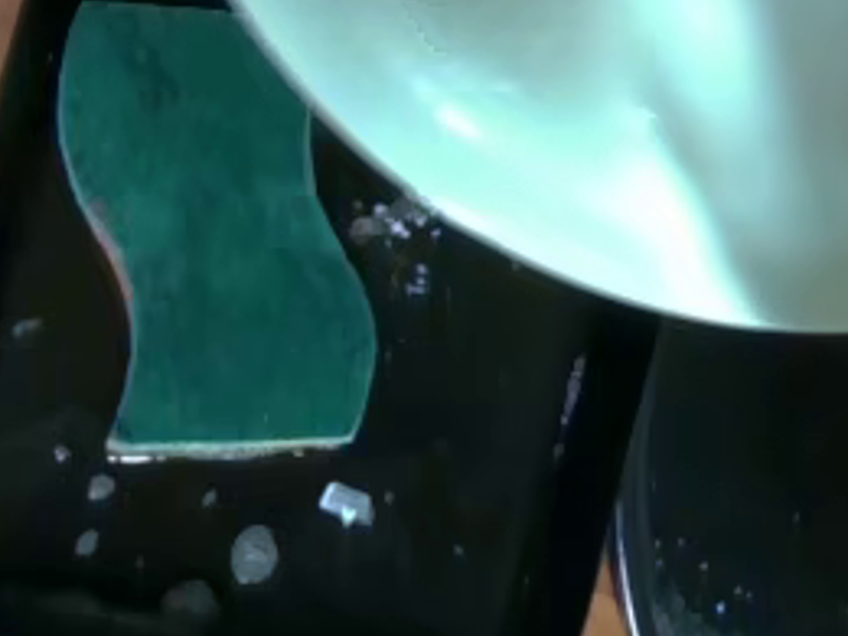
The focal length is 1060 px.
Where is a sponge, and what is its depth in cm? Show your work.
Pixel: (181, 122)
Edge pixels: (181, 12), (252, 453)
Apparent span = √((252 − 181)² + (453 − 12)²) = 447 px
Physical span ≈ 11.6 cm
Distance from the camera = focal length × physical span / apparent span = 1060 × 11.6 / 447 = 27.5 cm
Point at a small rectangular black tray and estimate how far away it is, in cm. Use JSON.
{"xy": [406, 627], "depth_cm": 32.9}
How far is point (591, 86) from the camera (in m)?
0.212
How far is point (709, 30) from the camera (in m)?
0.200
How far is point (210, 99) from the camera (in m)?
0.278
